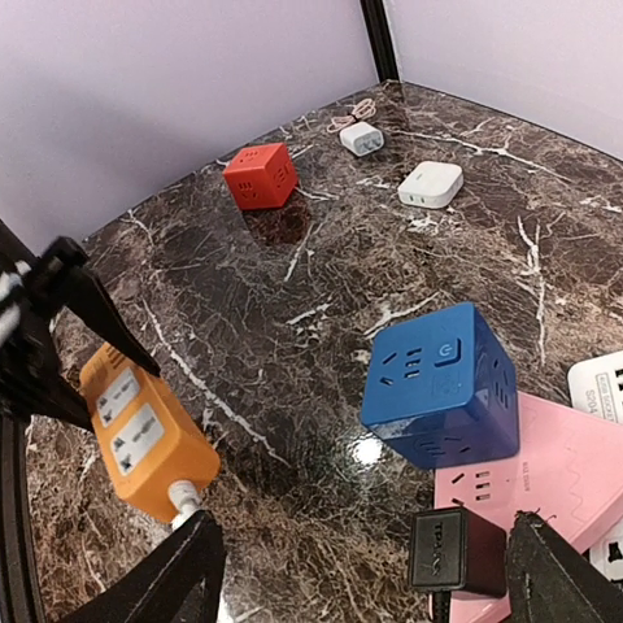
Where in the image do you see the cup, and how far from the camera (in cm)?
This photo doesn't show any cup.
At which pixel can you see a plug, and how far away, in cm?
456,552, 15.1 centimeters
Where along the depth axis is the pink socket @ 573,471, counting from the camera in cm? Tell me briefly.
Approximately 18.6 centimeters.
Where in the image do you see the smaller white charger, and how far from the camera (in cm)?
362,138, 53.3 centimeters
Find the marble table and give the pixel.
262,326
